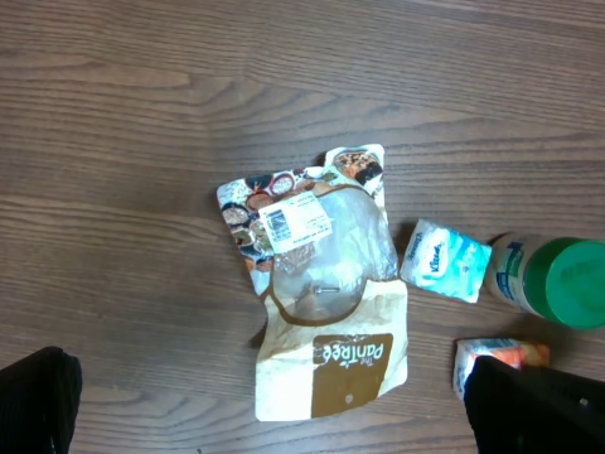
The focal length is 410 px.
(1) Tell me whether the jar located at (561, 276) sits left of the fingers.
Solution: Nope
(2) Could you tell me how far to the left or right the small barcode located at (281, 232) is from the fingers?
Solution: Right: 0.9 centimetres
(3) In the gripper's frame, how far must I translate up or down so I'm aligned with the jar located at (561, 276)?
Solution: Down: 8.8 centimetres
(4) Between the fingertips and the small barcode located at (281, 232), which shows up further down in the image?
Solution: The fingertips
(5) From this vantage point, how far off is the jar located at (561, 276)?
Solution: 29.3 centimetres
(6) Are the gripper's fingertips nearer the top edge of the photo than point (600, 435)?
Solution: Yep
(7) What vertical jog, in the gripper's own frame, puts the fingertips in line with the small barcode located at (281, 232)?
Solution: Down: 7.0 centimetres
